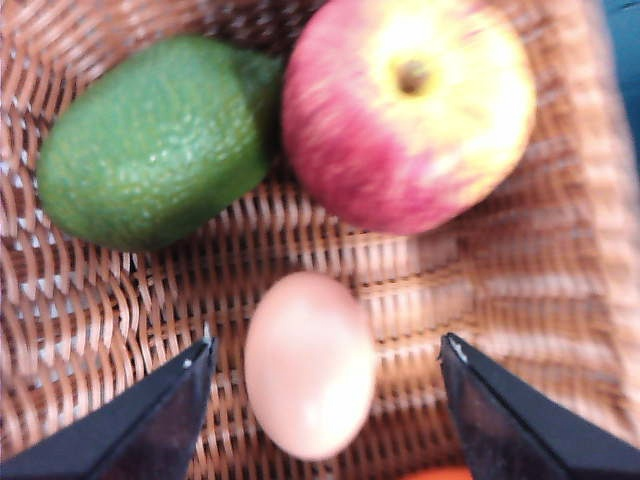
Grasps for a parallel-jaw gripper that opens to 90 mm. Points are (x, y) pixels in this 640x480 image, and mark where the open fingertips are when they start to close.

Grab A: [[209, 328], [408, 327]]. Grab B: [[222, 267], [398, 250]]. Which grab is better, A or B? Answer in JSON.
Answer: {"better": "A", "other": "slips"}

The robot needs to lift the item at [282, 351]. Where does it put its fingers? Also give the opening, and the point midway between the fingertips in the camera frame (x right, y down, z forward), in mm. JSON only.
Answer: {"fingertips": [[220, 351], [398, 352]], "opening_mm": 65, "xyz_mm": [-8, 41, 166]}

